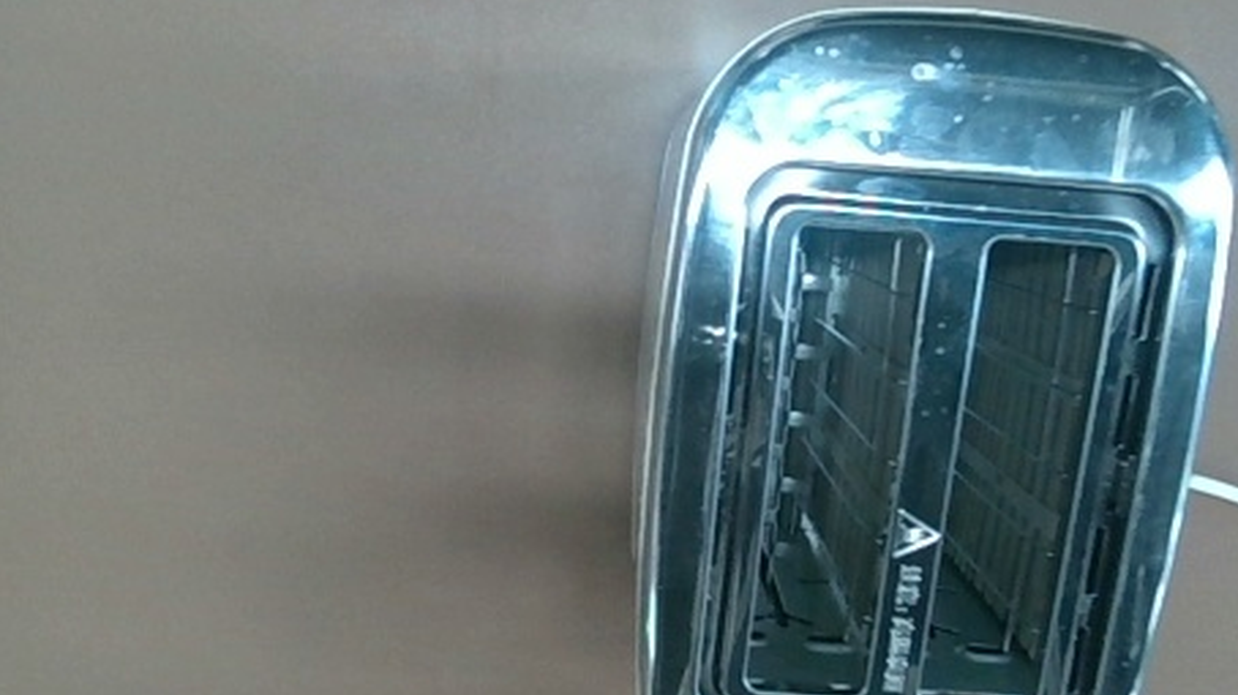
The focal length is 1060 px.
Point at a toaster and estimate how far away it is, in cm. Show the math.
Location: (936, 464)
Endpoints: (642, 400), (1192, 464)
Size in pixels = √((1192 - 642)² + (464 - 400)²) = 554 px
True size ≈ 15.9 cm
Depth = focal length · true size / size in pixels = 1060 · 15.9 / 554 = 30.4 cm
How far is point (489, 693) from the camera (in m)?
0.511
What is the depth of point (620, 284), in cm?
47.0
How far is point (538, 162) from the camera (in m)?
0.459
